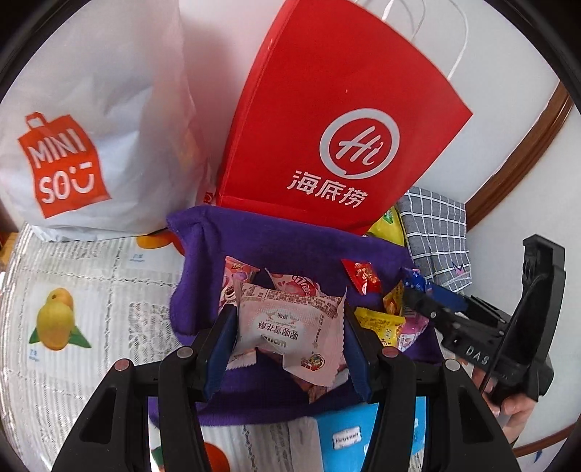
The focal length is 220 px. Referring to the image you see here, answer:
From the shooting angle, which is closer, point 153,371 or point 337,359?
point 153,371

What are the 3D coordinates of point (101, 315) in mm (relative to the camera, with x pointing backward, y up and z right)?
(-150, -60, -174)

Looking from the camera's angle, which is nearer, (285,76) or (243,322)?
(243,322)

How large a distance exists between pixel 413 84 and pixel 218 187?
232 millimetres

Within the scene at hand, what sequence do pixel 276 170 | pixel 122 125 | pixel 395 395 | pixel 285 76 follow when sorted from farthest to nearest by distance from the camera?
pixel 276 170
pixel 285 76
pixel 122 125
pixel 395 395

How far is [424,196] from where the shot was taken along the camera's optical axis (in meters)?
0.383

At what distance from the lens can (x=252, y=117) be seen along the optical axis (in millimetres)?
155

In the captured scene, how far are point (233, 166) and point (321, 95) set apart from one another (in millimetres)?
104

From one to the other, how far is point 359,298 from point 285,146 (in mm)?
204

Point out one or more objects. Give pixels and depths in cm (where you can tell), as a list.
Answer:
- pale pink snack packet (290, 326): 10.5 cm
- red paper bag (337, 120): 16.4 cm
- purple cloth basket (203, 286): 19.5 cm
- white Miniso bag (84, 120)
- fruit-print tablecloth (73, 290)
- blue pack (348, 436): 12.6 cm

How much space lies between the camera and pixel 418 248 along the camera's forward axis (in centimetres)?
33.5

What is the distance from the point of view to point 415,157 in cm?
20.7

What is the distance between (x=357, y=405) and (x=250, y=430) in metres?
0.098

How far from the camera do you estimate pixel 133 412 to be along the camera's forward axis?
0.045 metres

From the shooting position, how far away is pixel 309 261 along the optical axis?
0.283 meters

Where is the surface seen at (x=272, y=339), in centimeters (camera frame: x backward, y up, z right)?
(-10.3, -4.2, -0.7)

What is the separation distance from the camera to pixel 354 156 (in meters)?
0.201

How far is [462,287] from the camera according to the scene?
1.314ft
